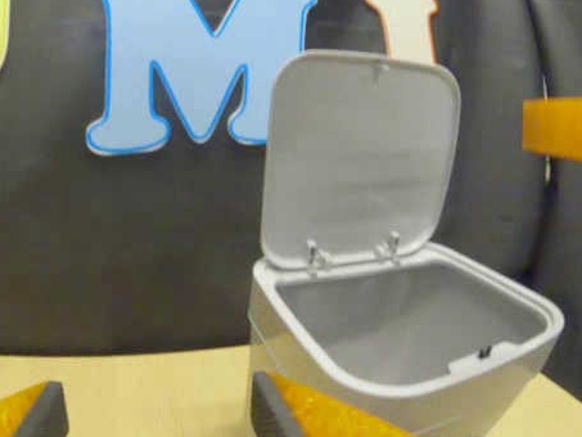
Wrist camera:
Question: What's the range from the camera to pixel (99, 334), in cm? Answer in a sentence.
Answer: The z-distance from the camera to pixel (99, 334) is 61.3 cm.

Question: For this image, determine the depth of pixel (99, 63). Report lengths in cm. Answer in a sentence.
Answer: Measured from the camera, pixel (99, 63) is 52.4 cm away.

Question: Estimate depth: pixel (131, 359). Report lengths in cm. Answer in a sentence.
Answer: The picture puts pixel (131, 359) at a depth of 62.1 cm.

